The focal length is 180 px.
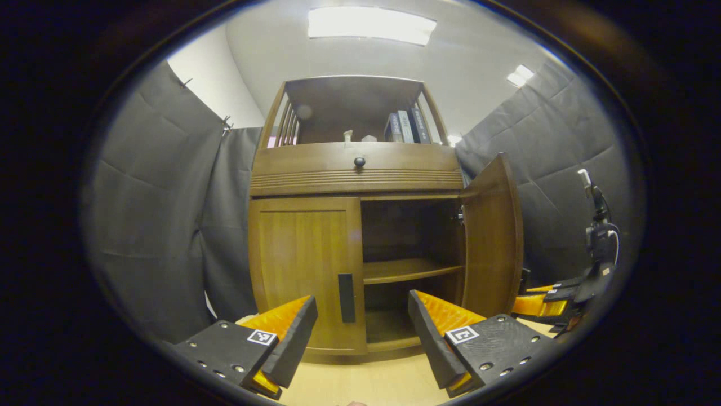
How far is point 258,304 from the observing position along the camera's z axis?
35.8 cm

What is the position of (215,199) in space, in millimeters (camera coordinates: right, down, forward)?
(-933, -52, 895)

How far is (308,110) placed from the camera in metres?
0.792

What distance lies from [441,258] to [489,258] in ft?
0.941

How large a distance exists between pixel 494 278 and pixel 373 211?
0.582m

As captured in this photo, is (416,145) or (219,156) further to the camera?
(219,156)

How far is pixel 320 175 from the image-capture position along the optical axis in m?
0.425

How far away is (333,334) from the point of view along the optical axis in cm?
36.4

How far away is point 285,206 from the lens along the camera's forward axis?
0.400m

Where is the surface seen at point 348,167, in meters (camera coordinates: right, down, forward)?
(-0.028, -0.111, 0.435)

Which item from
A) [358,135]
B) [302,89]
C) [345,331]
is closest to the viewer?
[345,331]

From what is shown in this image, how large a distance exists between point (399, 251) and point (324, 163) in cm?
56.9

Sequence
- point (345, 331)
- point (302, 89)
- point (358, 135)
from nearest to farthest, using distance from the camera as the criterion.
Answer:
point (345, 331), point (302, 89), point (358, 135)

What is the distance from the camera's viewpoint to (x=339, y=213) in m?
0.407

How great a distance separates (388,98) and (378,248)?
0.816 m

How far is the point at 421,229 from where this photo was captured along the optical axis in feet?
2.618

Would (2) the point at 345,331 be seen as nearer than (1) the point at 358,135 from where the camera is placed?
Yes

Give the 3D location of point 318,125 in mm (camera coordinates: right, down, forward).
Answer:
(-234, -526, 913)

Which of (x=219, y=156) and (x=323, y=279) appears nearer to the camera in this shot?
(x=323, y=279)

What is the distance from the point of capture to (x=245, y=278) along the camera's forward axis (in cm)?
85.0

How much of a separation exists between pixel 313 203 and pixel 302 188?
51 mm

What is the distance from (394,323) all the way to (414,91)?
1.164 meters

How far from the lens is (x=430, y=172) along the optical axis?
0.443 meters
